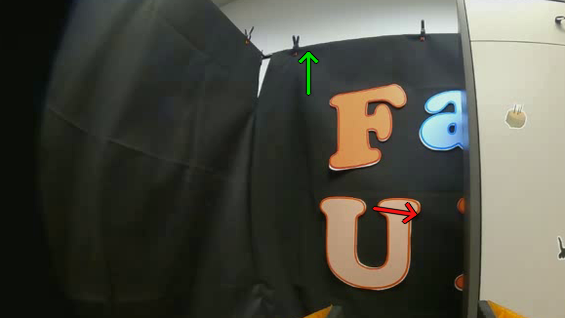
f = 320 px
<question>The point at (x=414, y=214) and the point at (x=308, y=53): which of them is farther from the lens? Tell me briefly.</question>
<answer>The point at (x=308, y=53) is more distant.</answer>
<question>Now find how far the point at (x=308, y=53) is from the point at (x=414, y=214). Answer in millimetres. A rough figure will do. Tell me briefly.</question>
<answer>About 959 millimetres.</answer>
